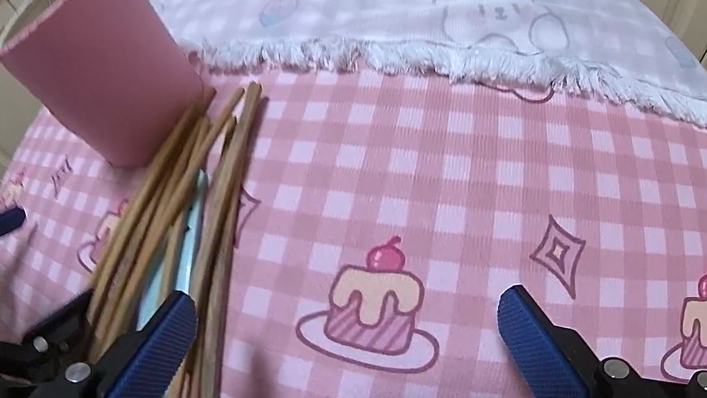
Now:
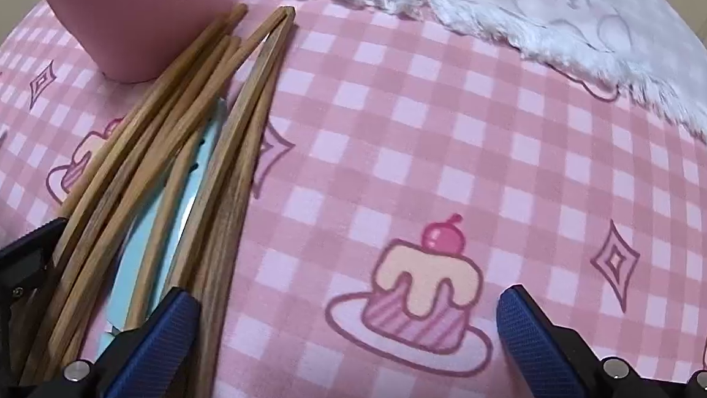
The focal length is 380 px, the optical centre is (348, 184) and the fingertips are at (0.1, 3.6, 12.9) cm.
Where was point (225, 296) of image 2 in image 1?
[222, 327]
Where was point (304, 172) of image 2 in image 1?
[270, 221]
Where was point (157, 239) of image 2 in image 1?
[166, 290]
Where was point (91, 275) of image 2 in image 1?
[119, 325]
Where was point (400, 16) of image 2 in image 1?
[338, 71]
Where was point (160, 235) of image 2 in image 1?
[168, 286]
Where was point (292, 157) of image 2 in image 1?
[260, 211]
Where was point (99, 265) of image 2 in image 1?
[125, 317]
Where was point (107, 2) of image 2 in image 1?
[98, 110]
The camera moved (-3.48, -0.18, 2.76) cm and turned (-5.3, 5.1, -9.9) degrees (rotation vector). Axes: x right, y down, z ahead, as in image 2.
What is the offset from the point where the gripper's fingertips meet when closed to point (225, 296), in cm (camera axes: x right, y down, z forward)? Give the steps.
Same point in image 1: (222, 327)
Lens distortion: too large to triangulate
Depth: about 11.8 cm
Right of the camera: about -4.1 cm
Down from the camera: about 3.7 cm
From the fingertips = (right, down, depth) - fingertips = (-4.1, 3.7, 11.8) - (0.1, 3.6, 12.9) = (-4.2, 0.1, -1.1) cm
Between the fingers? maybe
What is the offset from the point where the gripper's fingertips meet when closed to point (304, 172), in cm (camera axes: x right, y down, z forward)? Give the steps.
Same point in image 1: (270, 221)
Lens distortion: small
Corrected for the turn = (270, 221) rotated by (5.3, -5.1, 9.9) degrees = (232, 169)
Parallax in x = 232 - 304 = -72 px
Pixels from centre = 232 - 348 = -116 px
Depth = (focal length * move right - pixels from centre * move ahead) / parallax = (380 * (-3.48) - (-116) * 2.76) / (-72) = (-1322.4 - (-320.16)) / (-72) = -1002.24 / (-72) = 13.9 cm
Right of the camera = (x - centre x) * depth / focal length = (304 - 348) * 13.9 / 380 = -1.6 cm
Down from the camera = (y - centre y) * depth / focal length = (172 - 184) * 13.9 / 380 = -0.4 cm
From the fingertips = (right, down, depth) - fingertips = (-1.6, -0.4, 13.9) - (0.1, 3.6, 12.9) = (-1.7, -4.0, 1.0) cm
Between the fingers? no
